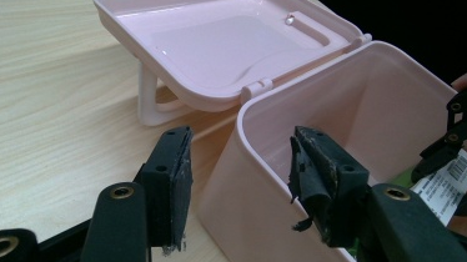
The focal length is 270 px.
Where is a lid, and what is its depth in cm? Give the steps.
Position in the image: (222, 38)
Endpoints: (127, 48), (349, 48)
Size in the image = 349 - 127 = 222 px
Actual size: about 19.1 cm
Depth = focal length * actual size / size in the image = 270 * 19.1 / 222 = 23.2 cm
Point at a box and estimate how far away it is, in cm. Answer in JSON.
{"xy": [240, 44], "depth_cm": 25.3}
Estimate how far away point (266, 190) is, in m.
0.141
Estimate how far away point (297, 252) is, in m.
0.144
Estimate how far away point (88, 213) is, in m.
0.216
